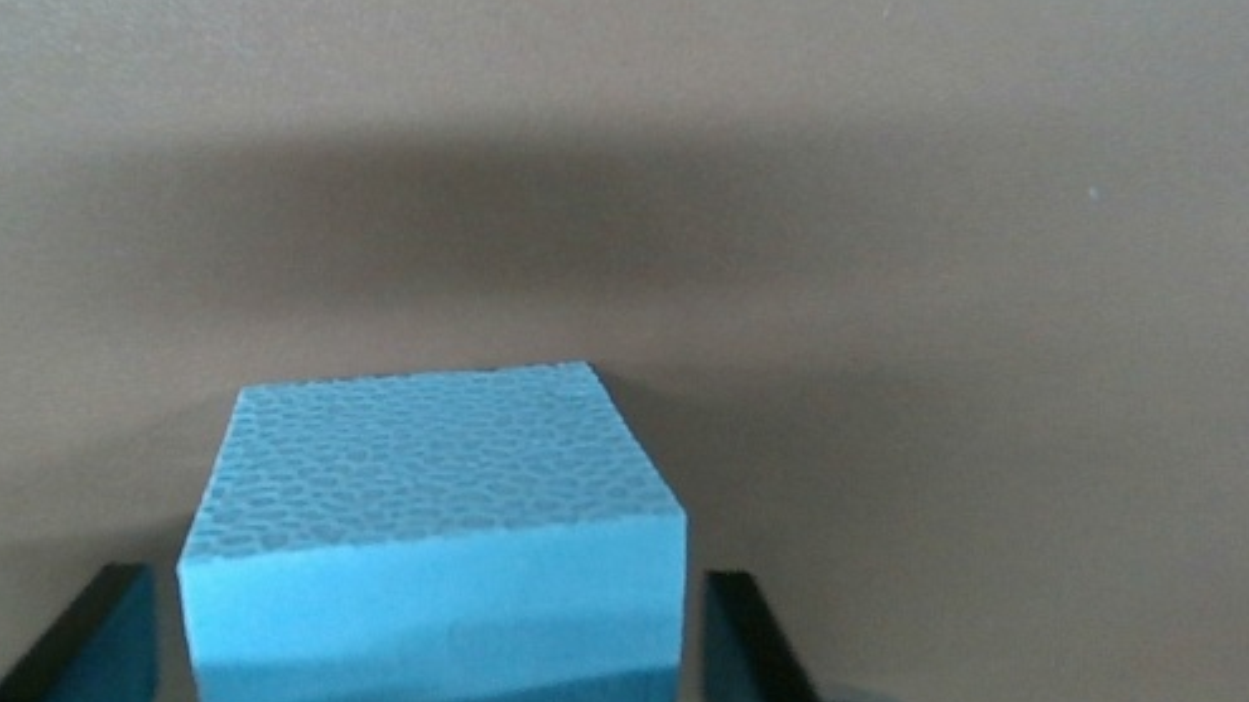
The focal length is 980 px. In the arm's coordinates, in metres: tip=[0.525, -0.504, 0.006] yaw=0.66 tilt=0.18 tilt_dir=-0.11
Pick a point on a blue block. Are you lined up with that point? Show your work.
Blue block: at (432, 614)
Where the gripper would land: (430, 593)
Offset right in the picture ≈ -0.001 m
Offset up in the picture ≈ 0.025 m, after correcting for the viewing angle (in raw pixels, the point is below the landing spot)
Picture right, in the arm's axes = (cos(yaw), sin(yaw)) = (cos(0.66), sin(0.66)) = (0.790, 0.613)
Picture up, in the arm's axes = (-sin(yaw), cos(yaw)) = (-0.613, 0.790)
Move = offset right · picture right + offset up · picture up = -0.001 · (0.790, 0.613) + 0.025 · (-0.613, 0.790) = (-0.016, 0.019) m
Target = tip + move = (0.525, -0.504) + (-0.016, 0.019) = (0.509, -0.485) m
Distance to move = √((-0.016)² + 0.019²) = 0.025 m
Lined up (within 0.02 m)? 0.025 ≥ 0.02, so no
